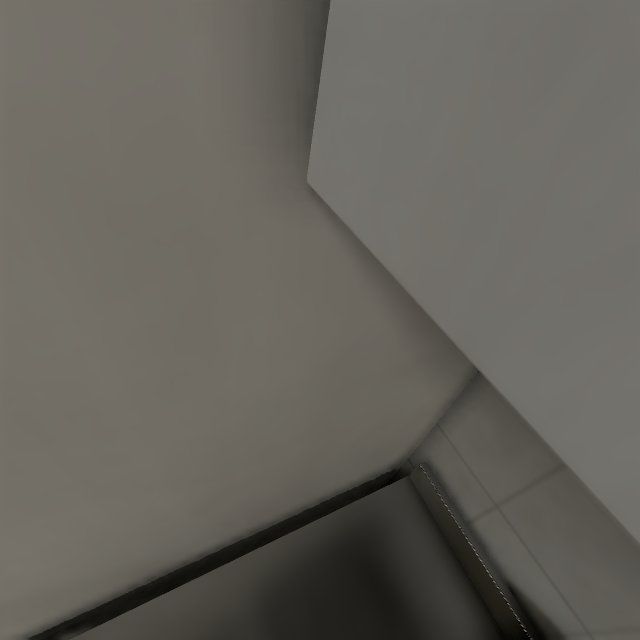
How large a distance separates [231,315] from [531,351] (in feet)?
0.548

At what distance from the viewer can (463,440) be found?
0.542 meters

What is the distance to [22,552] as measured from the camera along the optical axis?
29.1 cm

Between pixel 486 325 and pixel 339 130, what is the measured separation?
78 mm

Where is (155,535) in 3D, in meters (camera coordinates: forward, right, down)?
(0.396, -0.196, 0.256)

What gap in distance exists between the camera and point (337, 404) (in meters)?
0.358

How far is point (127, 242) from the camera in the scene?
145 millimetres

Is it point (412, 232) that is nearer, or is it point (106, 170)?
point (412, 232)

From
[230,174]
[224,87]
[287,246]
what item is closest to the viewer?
[224,87]

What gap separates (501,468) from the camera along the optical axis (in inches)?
19.08

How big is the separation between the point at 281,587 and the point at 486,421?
40.4 centimetres

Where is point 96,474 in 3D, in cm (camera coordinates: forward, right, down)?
(25.7, -17.2, 11.9)

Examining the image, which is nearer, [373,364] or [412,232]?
[412,232]

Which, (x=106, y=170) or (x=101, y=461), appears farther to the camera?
(x=101, y=461)

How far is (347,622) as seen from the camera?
498mm

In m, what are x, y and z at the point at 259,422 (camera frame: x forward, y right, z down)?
(0.311, -0.057, 0.096)

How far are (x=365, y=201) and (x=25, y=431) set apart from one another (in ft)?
0.763

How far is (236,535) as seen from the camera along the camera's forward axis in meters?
0.548

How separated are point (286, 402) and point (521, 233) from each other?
271mm

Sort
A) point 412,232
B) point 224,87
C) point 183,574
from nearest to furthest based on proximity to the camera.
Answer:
1. point 412,232
2. point 224,87
3. point 183,574

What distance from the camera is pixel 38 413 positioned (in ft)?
0.625

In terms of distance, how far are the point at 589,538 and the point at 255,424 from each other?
0.415 meters

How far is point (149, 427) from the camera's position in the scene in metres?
0.244
